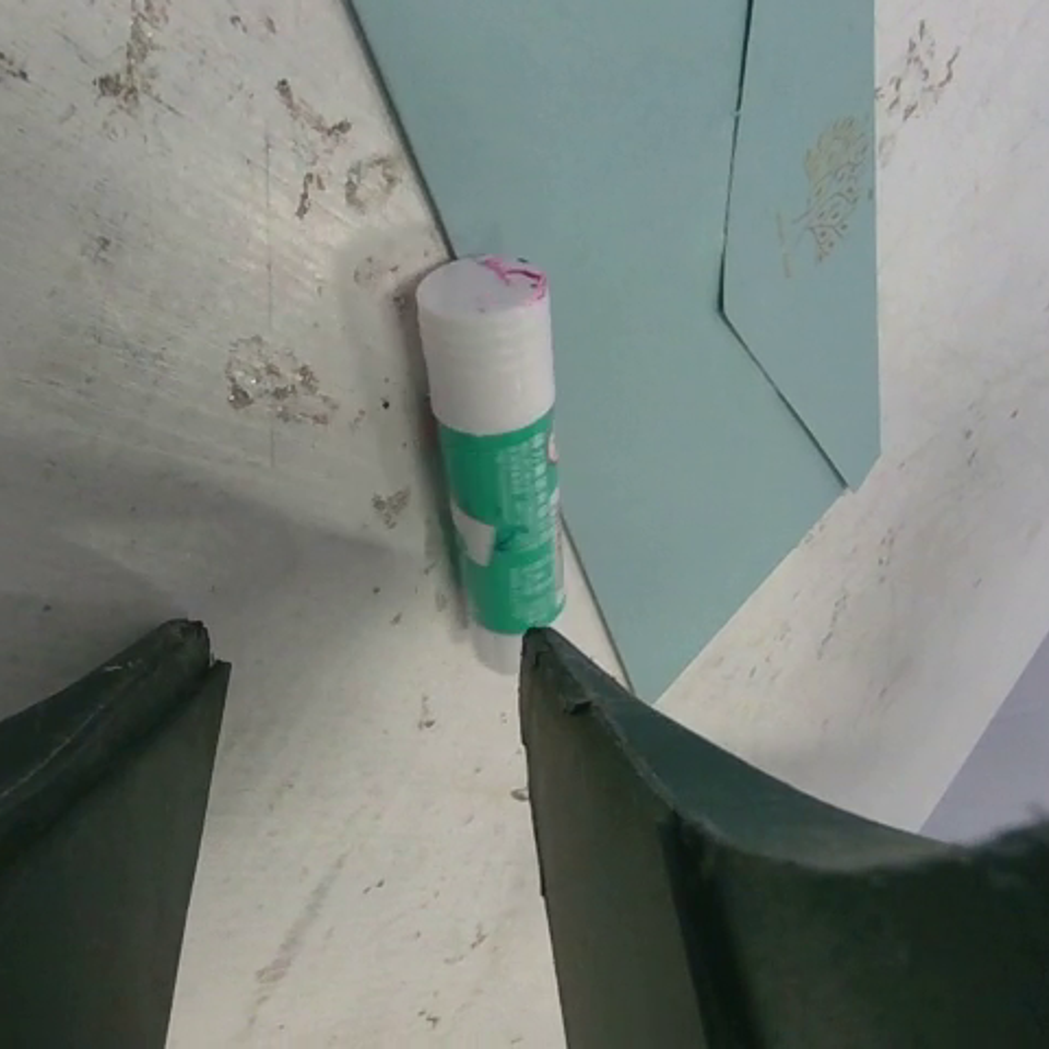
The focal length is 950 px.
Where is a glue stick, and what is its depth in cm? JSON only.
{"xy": [484, 296], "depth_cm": 14.1}
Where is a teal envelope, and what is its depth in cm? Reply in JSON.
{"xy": [639, 132], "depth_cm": 16.5}
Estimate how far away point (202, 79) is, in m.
0.114
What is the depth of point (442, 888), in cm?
24.2
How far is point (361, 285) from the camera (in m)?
0.142
